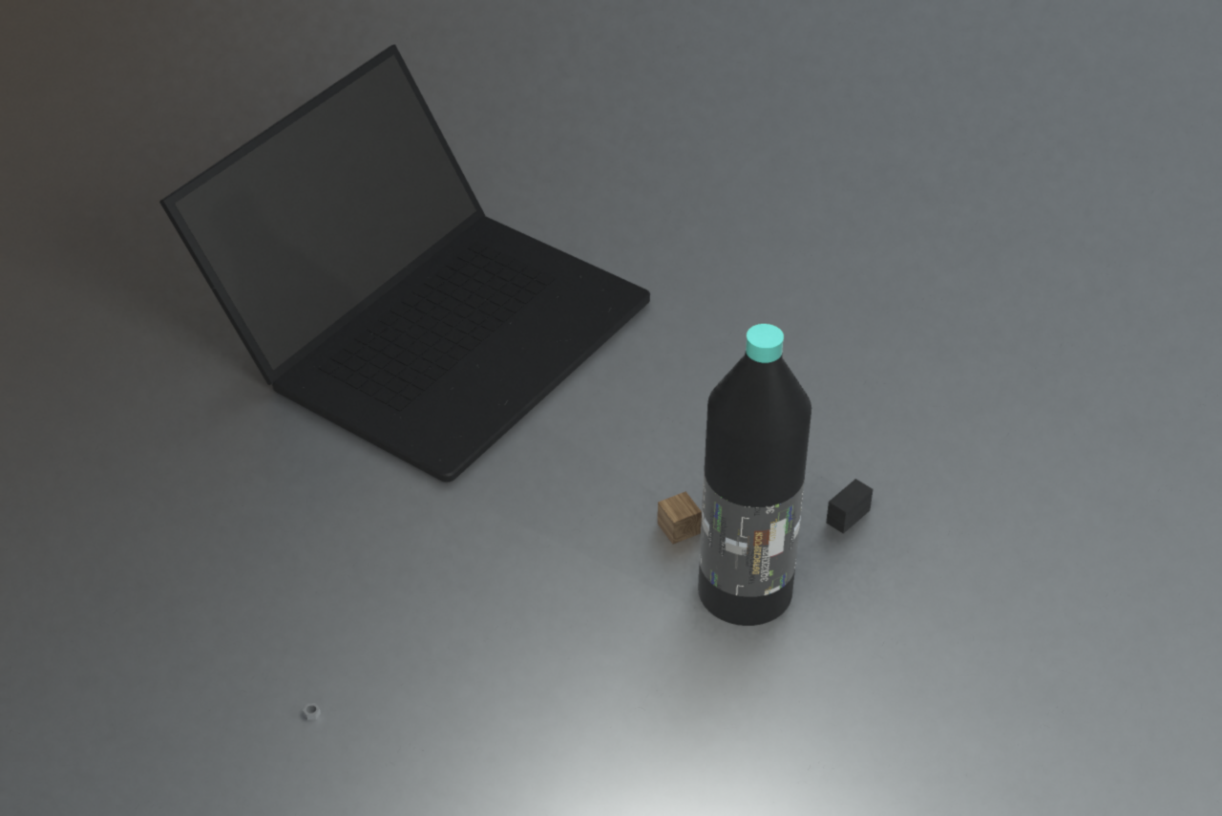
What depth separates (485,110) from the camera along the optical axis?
7.649ft

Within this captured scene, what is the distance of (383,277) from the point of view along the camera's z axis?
6.735ft

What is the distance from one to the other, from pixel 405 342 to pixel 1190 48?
113.3 cm

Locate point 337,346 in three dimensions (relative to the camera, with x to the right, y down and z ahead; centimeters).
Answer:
(-28.7, -6.5, 199.0)

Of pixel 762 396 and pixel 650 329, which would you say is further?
pixel 650 329

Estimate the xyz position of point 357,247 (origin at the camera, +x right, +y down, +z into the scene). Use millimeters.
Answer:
(-272, -171, 2031)

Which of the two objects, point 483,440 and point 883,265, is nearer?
point 483,440

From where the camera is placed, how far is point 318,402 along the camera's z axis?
1926mm

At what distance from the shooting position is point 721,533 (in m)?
1.659

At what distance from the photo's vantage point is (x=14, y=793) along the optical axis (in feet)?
5.217

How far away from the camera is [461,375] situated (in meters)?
1.957

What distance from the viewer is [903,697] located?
1.668 metres

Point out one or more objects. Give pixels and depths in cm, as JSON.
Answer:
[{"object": "bottle", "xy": [753, 484], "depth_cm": 160.3}, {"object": "laptop", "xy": [389, 276], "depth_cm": 205.9}]

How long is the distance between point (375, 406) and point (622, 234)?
1.287 feet

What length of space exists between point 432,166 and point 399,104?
0.078m

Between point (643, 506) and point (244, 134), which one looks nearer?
point (643, 506)

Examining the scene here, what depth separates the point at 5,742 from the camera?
1.628m

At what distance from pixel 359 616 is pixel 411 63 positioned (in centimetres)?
92.1
